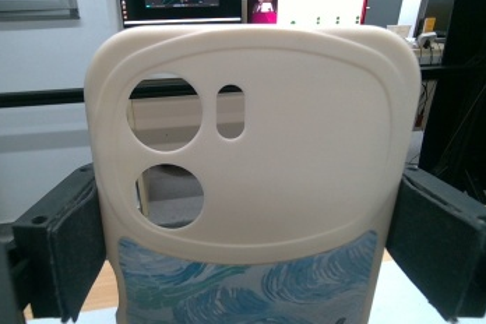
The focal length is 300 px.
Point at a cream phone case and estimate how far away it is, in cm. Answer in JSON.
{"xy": [280, 162], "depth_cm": 7.3}
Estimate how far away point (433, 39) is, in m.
1.44
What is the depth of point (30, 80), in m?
1.15
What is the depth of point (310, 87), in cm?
6.7
